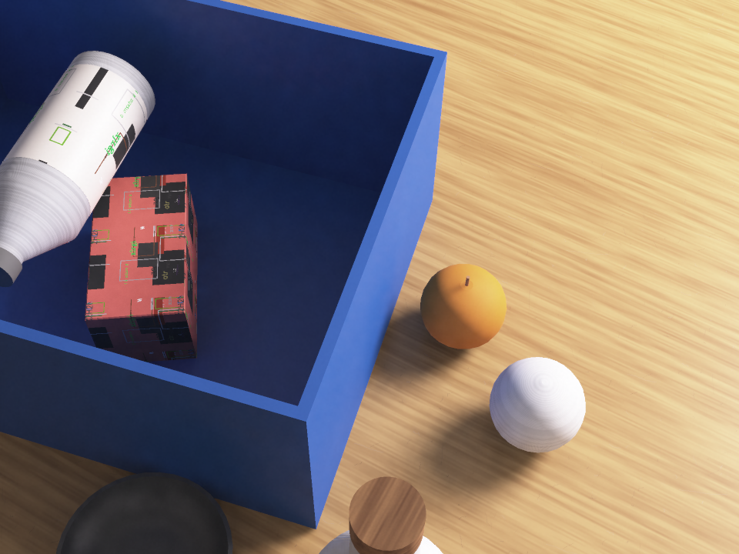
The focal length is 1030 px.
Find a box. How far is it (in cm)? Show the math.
Pixel: (144, 269)
Edge pixels: (89, 267), (196, 267)
Span in the image = 196 - 89 = 107 px
Physical span ≈ 8.2 cm
Depth = focal length · physical span / span in the image = 1030 · 8.2 / 107 = 78.9 cm
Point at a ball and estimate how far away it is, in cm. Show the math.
Pixel: (537, 405)
Edge pixels: (489, 404), (584, 404)
Span in the image = 584 - 489 = 95 px
Physical span ≈ 6.4 cm
Depth = focal length · physical span / span in the image = 1030 · 6.4 / 95 = 69.4 cm
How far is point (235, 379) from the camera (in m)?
0.77
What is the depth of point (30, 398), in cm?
66.8
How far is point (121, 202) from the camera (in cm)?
77.2
